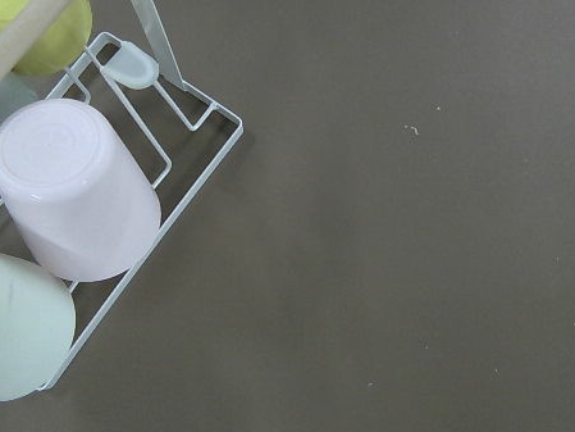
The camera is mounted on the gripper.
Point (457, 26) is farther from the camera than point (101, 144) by 7.6 inches.
